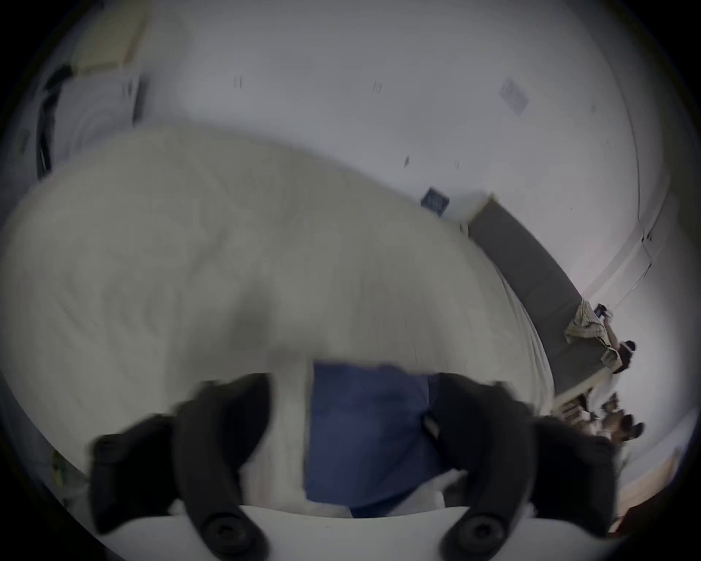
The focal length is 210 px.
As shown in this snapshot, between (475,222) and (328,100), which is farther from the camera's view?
(475,222)

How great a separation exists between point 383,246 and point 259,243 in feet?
1.012

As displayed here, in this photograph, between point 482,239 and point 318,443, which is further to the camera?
point 482,239

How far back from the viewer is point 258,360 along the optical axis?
8.31 inches

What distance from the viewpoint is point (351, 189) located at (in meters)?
0.686

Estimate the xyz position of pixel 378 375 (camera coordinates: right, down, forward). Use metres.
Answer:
(0.036, 0.121, 0.249)

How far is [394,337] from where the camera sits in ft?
1.140

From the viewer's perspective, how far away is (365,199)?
0.669 m

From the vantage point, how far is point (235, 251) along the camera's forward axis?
28.5 centimetres

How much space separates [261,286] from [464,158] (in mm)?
1267

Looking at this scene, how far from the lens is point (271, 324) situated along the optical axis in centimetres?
24.8

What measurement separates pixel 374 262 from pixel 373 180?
637 mm

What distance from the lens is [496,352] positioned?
1.594 feet

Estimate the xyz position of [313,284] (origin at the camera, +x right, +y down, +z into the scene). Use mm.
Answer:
(-60, 5, 328)

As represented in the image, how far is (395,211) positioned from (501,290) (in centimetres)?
59.7

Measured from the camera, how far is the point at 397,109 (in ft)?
2.548

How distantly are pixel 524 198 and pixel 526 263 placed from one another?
30.95 inches

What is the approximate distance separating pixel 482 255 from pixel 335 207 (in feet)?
2.878

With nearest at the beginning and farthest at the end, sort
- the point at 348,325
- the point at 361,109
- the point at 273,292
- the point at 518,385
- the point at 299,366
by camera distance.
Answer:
the point at 299,366 < the point at 273,292 < the point at 348,325 < the point at 518,385 < the point at 361,109

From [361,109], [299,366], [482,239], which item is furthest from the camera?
[482,239]

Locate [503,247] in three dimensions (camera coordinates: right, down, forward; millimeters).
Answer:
(820, -179, 915)

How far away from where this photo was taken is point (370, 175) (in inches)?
41.05

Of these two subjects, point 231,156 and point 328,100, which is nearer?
point 231,156
